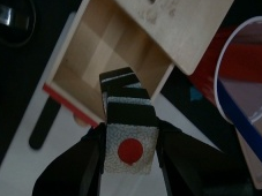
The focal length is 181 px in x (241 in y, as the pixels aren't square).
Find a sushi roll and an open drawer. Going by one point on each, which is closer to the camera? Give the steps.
Sushi roll: at (131, 144), depth ≈ 12.0 cm
Open drawer: at (109, 47), depth ≈ 29.6 cm
Comparison: 12.0 < 29.6
Closer to the camera: sushi roll
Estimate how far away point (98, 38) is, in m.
0.290
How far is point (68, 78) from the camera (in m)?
0.261
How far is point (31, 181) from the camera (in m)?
0.331
